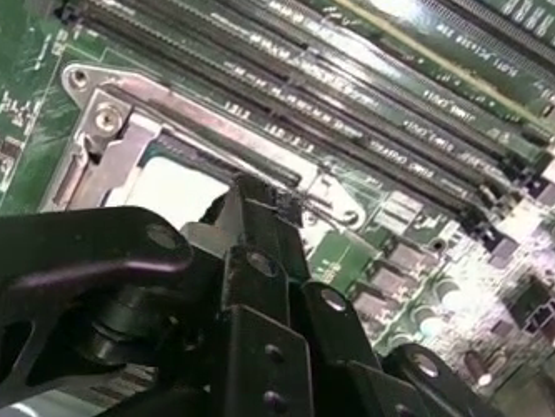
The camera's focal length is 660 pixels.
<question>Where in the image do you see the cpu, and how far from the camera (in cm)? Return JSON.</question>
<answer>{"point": [170, 179], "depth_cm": 19.7}</answer>
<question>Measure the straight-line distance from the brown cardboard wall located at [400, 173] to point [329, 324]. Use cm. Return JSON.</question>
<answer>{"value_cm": null}</answer>
